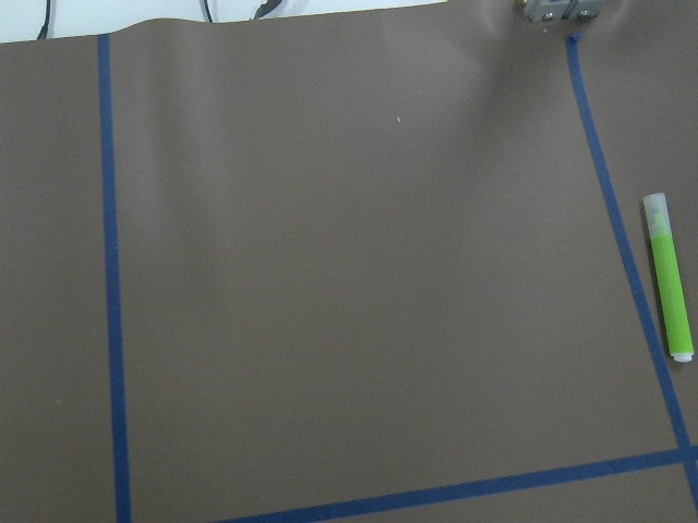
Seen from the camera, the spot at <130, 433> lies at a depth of 14.0 in.
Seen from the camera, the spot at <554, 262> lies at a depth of 15.7 in.
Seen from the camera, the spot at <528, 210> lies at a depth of 16.1 in.
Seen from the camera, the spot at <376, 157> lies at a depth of 16.4 in.
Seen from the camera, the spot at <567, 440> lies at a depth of 14.4 in.
